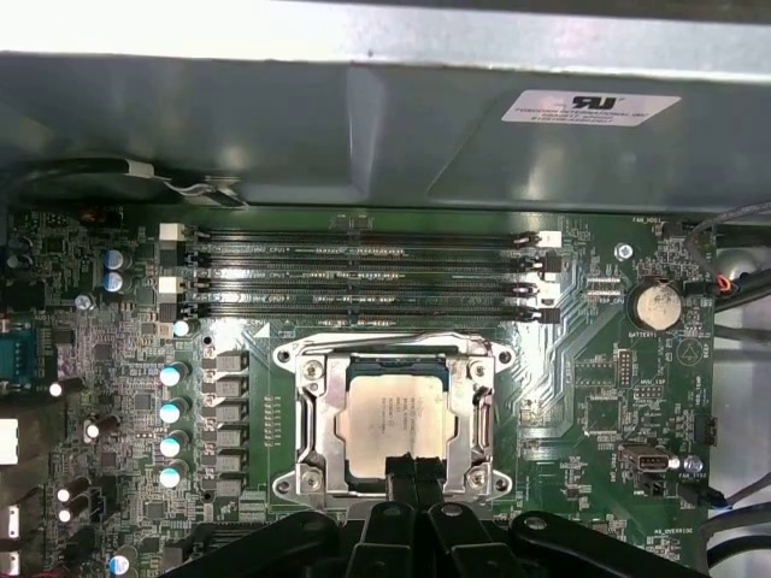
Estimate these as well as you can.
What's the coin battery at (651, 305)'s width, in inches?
0.9 inches.
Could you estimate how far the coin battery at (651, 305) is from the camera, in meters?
0.206 meters.
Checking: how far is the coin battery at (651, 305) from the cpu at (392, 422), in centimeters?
12.3 centimeters.
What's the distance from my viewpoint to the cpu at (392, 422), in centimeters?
19.9 centimeters.
